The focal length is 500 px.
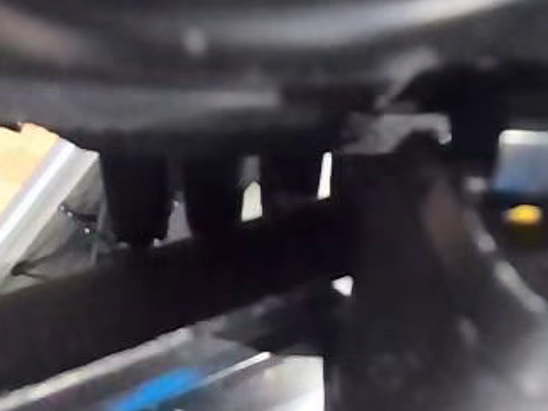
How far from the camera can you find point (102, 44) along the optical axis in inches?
1.85

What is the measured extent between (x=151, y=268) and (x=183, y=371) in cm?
2.0

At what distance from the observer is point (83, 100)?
52mm

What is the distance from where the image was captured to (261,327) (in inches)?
3.77

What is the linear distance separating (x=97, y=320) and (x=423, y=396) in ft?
0.155

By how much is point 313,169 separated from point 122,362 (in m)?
0.062

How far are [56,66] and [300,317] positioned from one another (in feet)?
0.227

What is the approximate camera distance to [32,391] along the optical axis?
64 mm

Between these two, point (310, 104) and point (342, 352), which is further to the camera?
point (342, 352)

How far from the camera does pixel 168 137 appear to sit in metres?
0.063

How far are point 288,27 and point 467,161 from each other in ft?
0.076

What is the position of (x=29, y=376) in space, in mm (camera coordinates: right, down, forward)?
(-33, 23, 65)

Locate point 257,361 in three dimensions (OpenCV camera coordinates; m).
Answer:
(-0.003, 0.030, 0.094)

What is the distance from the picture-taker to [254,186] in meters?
0.118

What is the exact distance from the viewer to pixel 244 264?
10.1 centimetres

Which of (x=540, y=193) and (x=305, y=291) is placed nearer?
(x=540, y=193)

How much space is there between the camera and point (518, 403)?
1.94 inches

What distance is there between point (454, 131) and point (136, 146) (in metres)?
0.038

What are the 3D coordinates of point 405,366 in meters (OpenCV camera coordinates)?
(0.017, 0.021, 0.064)

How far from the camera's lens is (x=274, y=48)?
4.8 centimetres

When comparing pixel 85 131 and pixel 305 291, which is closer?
pixel 85 131
